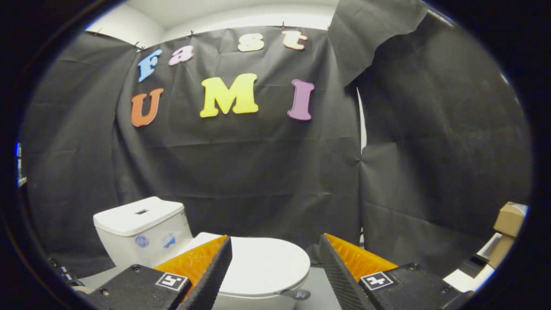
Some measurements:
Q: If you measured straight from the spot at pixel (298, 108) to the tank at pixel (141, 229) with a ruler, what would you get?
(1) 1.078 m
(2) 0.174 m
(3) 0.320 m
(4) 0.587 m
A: (1) 1.078 m
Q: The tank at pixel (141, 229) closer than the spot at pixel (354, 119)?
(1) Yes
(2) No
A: (1) Yes
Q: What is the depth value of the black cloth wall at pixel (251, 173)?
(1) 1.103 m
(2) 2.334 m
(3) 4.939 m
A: (1) 1.103 m
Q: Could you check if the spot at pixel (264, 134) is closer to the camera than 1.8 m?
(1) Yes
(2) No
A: (1) Yes
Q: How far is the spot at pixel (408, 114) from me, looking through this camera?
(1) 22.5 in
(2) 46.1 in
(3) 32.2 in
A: (1) 22.5 in
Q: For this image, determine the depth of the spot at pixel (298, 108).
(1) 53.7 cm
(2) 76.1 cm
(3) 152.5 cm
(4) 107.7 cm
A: (4) 107.7 cm
